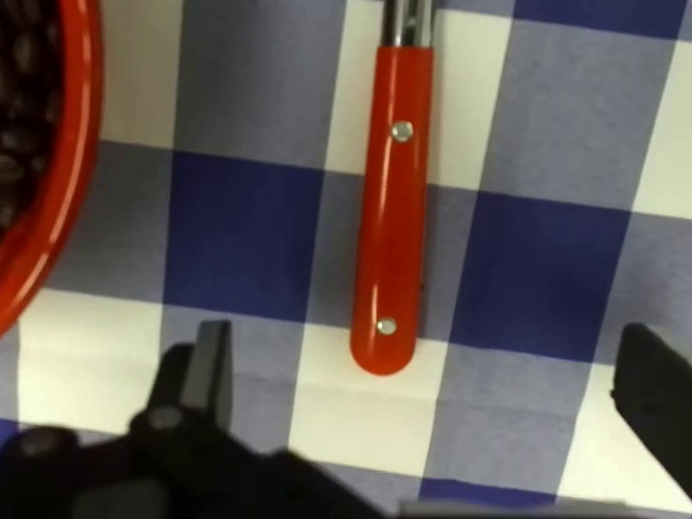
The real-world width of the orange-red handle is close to 16 mm.
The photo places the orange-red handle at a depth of 174 mm.
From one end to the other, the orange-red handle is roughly 85 mm.
